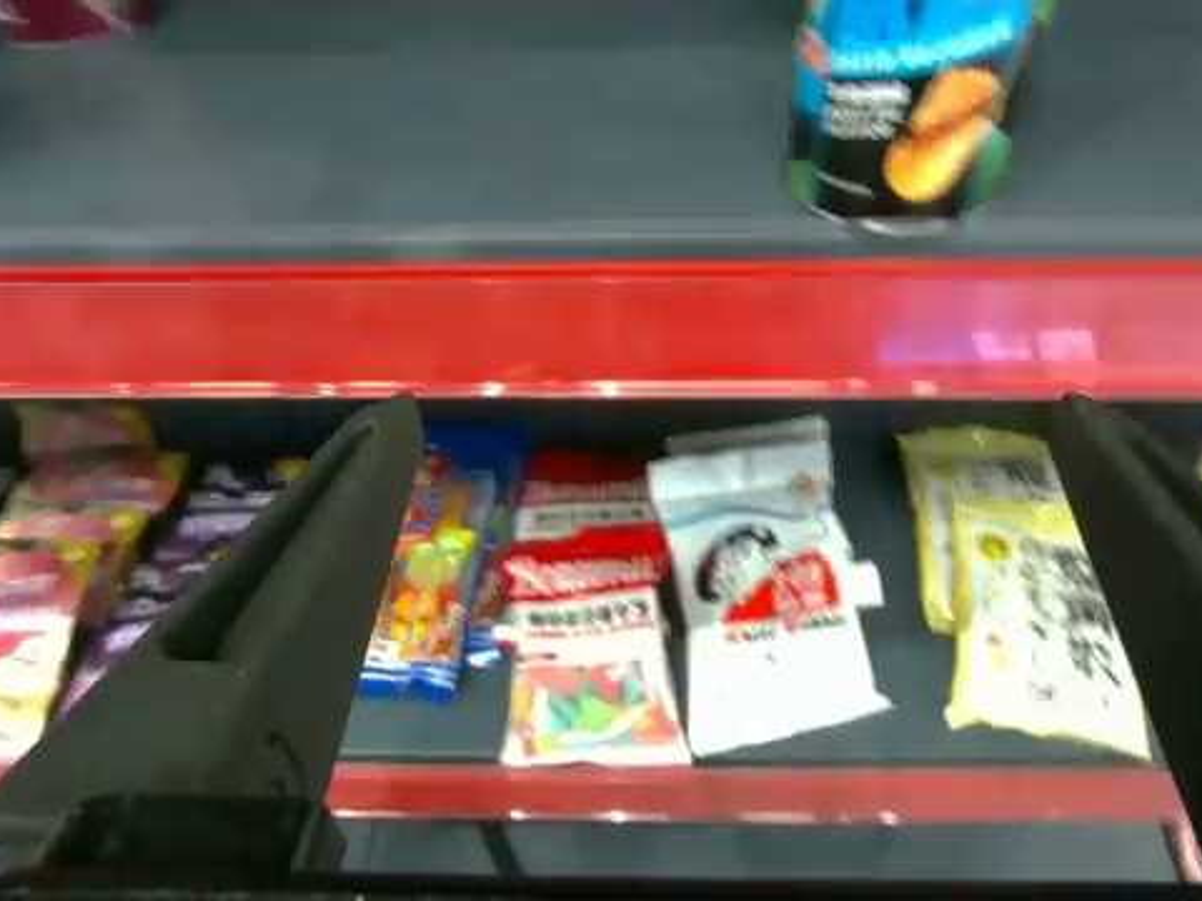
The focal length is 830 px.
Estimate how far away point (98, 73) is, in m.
0.34
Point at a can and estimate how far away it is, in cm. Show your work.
Location: (907, 63)
Opposite edges: (794, 102), (1006, 118)
Apparent size = sqrt((1006 - 794)^2 + (118 - 102)^2) = 213 px
True size ≈ 5.7 cm
Distance = focal length * true size / apparent size = 830 * 5.7 / 213 = 22.2 cm
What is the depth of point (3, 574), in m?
0.63
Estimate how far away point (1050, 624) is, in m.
0.59
